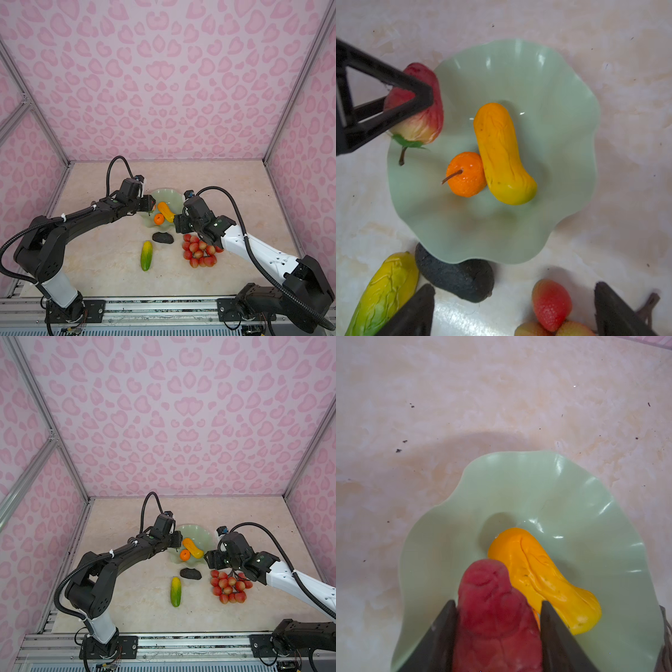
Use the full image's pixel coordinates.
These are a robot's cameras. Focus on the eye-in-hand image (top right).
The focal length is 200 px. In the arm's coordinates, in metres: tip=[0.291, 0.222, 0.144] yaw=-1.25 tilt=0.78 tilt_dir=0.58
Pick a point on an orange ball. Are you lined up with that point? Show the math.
Orange ball: pixel (466, 173)
Where the gripper would land if lowered vertically: (540, 263)
Gap right in the picture ≈ -0.073 m
Gap up in the picture ≈ 0.088 m
Picture right, in the arm's axes = (cos(yaw), sin(yaw)) = (cos(-1.25), sin(-1.25)) = (0.315, -0.949)
Picture up, in the arm's axes = (-sin(yaw), cos(yaw)) = (0.949, 0.315)
Move = gap right · picture right + gap up · picture up = -0.073 · (0.315, -0.949) + 0.088 · (0.949, 0.315) = (0.061, 0.097) m
Goal = tip + move = (0.291, 0.222) + (0.061, 0.097) = (0.352, 0.319) m
Distance to move = √(0.061² + 0.097²) = 0.115 m
Lined up (within 0.02 m)? 0.115 ≥ 0.02, so no
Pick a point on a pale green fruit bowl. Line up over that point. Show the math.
Pale green fruit bowl: pixel (569, 93)
Where the gripper would land if lowered vertically: (540, 263)
Gap right in the picture ≈ 0.040 m
Gap up in the picture ≈ 0.155 m
Picture right, in the arm's axes = (cos(yaw), sin(yaw)) = (cos(-1.25), sin(-1.25)) = (0.315, -0.949)
Picture up, in the arm's axes = (-sin(yaw), cos(yaw)) = (0.949, 0.315)
Move = gap right · picture right + gap up · picture up = 0.040 · (0.315, -0.949) + 0.155 · (0.949, 0.315) = (0.160, 0.011) m
Goal = tip + move = (0.291, 0.222) + (0.160, 0.011) = (0.451, 0.233) m
Distance to move = √(0.160² + 0.011²) = 0.160 m
Already lined up (within 0.02 m)? 0.160 ≥ 0.02, so no
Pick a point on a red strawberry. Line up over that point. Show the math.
Red strawberry: pixel (429, 124)
Where the gripper would land if lowered vertically: (540, 263)
Gap right in the picture ≈ -0.086 m
Gap up in the picture ≈ 0.117 m
Picture right, in the arm's axes = (cos(yaw), sin(yaw)) = (cos(-1.25), sin(-1.25)) = (0.315, -0.949)
Picture up, in the arm's axes = (-sin(yaw), cos(yaw)) = (0.949, 0.315)
Move = gap right · picture right + gap up · picture up = -0.086 · (0.315, -0.949) + 0.117 · (0.949, 0.315) = (0.084, 0.118) m
Goal = tip + move = (0.291, 0.222) + (0.084, 0.118) = (0.375, 0.340) m
Distance to move = √(0.084² + 0.118²) = 0.145 m
Already lined up (within 0.02 m)? 0.145 ≥ 0.02, so no
